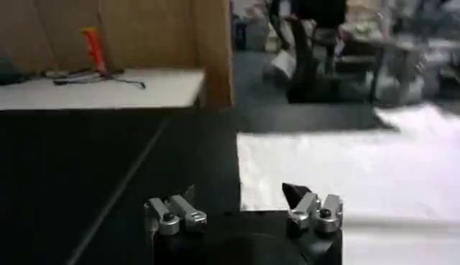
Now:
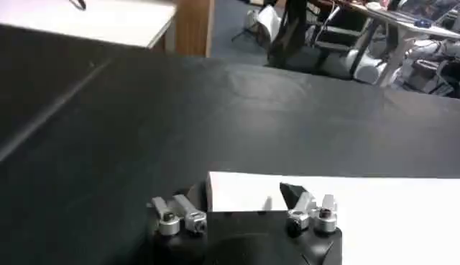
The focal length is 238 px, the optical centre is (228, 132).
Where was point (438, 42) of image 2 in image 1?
[450, 54]
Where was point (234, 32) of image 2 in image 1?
[254, 80]
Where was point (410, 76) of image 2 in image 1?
[439, 86]
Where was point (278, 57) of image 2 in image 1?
[295, 93]
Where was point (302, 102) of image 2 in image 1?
[302, 125]
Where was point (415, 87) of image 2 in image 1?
[447, 96]
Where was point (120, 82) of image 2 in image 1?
[179, 131]
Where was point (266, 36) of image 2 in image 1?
[283, 77]
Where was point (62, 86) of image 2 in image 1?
[147, 139]
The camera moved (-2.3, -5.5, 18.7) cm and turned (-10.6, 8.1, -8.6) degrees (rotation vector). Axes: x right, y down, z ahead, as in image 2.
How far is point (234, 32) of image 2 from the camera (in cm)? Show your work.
In image 1: (254, 80)
Lens distortion: small
Corrected for the turn = (254, 80) rotated by (10.6, -8.1, 8.6) degrees = (232, 34)
Shift in x = 232 - 234 = -2 px, too small to triangulate
Estimated depth ≈ 369.4 cm
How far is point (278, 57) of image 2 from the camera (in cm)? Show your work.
In image 1: (295, 93)
Lens distortion: small
Corrected for the turn = (295, 93) rotated by (10.6, -8.1, 8.6) degrees = (270, 56)
Shift in x = 270 - 278 = -8 px, too small to triangulate
Estimated depth ≈ 159.7 cm
